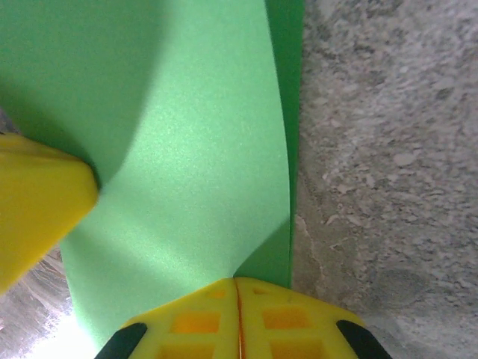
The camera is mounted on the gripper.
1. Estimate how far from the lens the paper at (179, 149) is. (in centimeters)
around 7.7 centimetres
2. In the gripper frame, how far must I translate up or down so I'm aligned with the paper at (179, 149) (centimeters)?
up by 4.6 centimetres
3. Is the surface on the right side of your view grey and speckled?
Yes, it is
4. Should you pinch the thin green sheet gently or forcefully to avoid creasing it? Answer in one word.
Gently
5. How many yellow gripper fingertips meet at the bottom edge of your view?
Two fingertips
